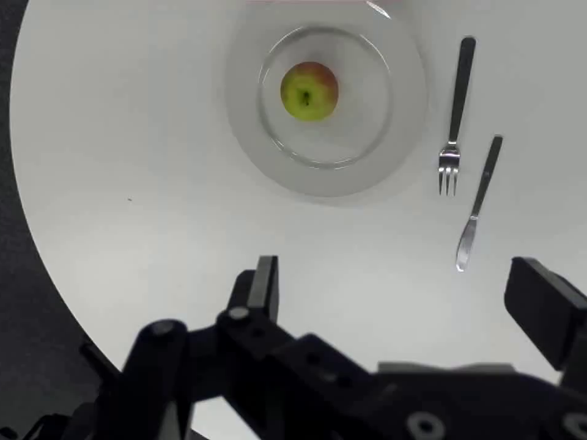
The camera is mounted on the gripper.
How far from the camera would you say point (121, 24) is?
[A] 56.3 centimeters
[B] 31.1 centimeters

[A] 56.3 centimeters

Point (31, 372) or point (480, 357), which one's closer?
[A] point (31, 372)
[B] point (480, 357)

[B] point (480, 357)

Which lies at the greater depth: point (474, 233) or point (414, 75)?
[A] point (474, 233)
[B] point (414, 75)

[A] point (474, 233)

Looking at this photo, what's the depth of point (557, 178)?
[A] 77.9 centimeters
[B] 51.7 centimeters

[B] 51.7 centimeters

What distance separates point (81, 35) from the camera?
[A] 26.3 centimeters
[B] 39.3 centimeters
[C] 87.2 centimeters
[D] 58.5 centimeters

[D] 58.5 centimeters

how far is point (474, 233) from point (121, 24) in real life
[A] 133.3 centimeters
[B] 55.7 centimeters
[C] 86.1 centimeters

[B] 55.7 centimeters

